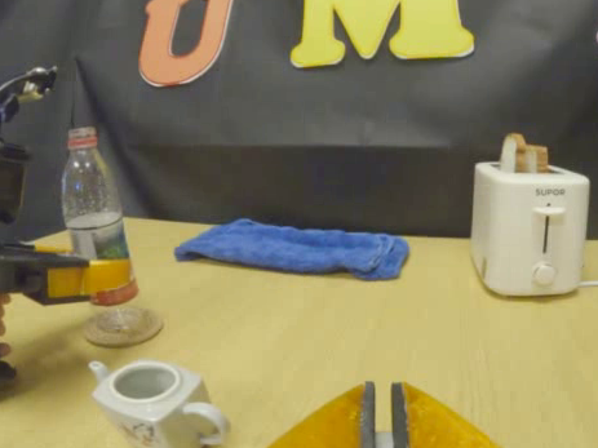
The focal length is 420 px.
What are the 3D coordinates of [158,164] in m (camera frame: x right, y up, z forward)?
(-0.355, 0.160, 0.977)

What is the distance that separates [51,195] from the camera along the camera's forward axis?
3.601 ft

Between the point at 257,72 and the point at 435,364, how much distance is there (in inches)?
28.56

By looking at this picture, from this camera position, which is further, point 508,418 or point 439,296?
point 439,296

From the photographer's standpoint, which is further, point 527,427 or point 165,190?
point 165,190

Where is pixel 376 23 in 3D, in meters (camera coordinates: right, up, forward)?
(0.127, 0.421, 0.673)

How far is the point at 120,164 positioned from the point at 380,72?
29.42 inches

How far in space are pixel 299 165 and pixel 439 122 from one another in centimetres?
28.5

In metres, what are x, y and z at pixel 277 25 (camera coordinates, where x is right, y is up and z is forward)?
(-0.067, 0.469, 0.780)

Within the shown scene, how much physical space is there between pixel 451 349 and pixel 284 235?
15.97 inches

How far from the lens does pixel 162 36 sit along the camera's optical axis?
943 millimetres

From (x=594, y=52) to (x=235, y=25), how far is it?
0.737m

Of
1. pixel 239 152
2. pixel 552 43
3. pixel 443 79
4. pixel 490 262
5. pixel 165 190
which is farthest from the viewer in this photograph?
pixel 165 190

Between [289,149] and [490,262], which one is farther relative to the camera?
[289,149]

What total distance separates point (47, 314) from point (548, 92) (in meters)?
0.820

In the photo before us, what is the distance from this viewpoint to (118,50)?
101.2 centimetres

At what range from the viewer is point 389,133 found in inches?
27.42

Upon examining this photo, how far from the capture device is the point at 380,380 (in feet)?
1.023

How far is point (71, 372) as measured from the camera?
32.5 centimetres

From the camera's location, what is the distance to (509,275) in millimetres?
433

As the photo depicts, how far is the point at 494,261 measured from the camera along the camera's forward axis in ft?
1.469

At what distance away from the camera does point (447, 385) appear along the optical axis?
0.290 meters

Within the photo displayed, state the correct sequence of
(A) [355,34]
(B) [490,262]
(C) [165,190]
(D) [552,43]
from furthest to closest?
(C) [165,190] > (A) [355,34] > (D) [552,43] > (B) [490,262]
